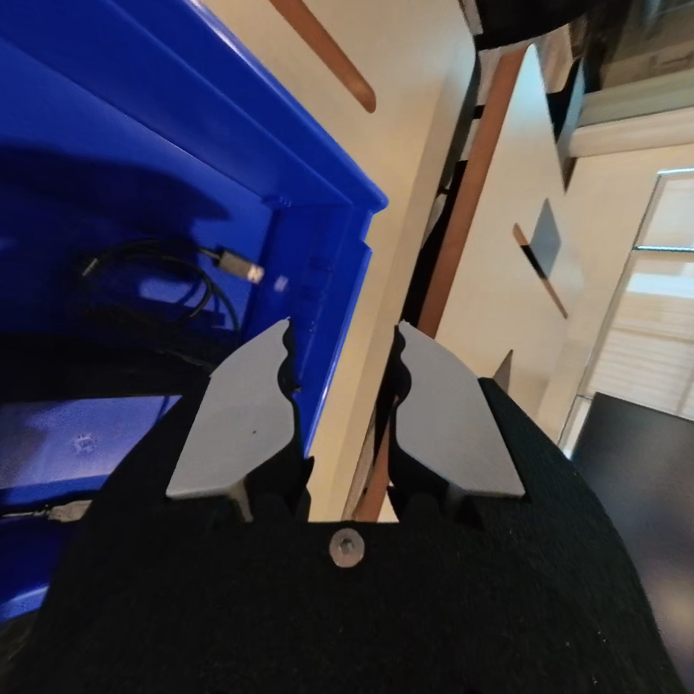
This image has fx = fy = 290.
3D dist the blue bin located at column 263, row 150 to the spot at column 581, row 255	3921 millimeters
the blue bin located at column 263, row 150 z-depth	169 millimeters
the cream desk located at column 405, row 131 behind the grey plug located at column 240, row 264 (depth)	101 millimeters
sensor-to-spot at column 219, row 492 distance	60 millimeters
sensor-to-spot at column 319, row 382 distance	205 millimeters
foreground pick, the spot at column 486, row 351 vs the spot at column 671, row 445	the spot at column 486, row 351
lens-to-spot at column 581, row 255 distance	3058 millimeters
